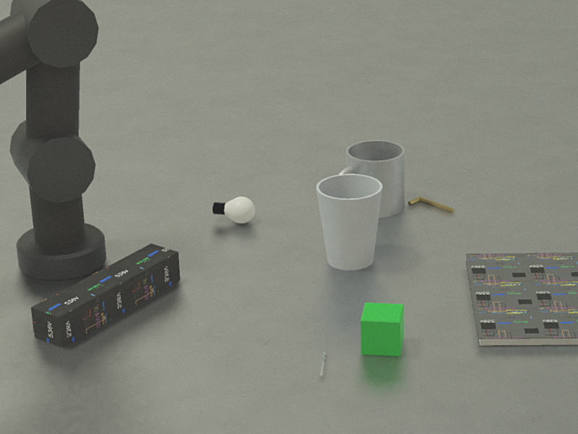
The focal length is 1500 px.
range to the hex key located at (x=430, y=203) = 7 ft
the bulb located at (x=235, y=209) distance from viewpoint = 6 ft
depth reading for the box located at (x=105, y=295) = 6 ft
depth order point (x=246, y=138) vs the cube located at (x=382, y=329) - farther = Point (x=246, y=138)
